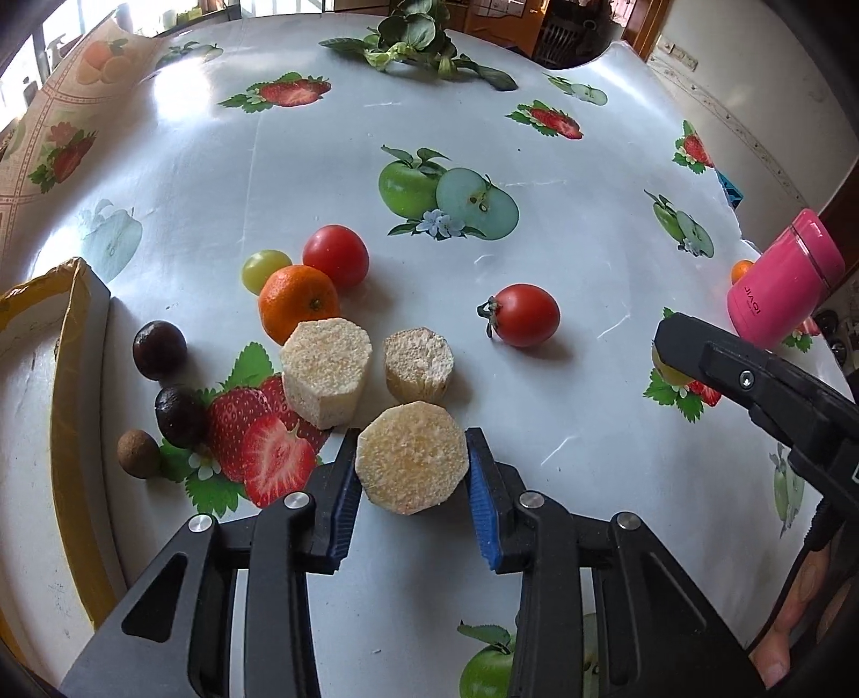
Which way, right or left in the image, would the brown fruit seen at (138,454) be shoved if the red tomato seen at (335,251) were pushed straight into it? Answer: left
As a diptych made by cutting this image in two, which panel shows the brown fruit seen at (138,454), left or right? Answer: left
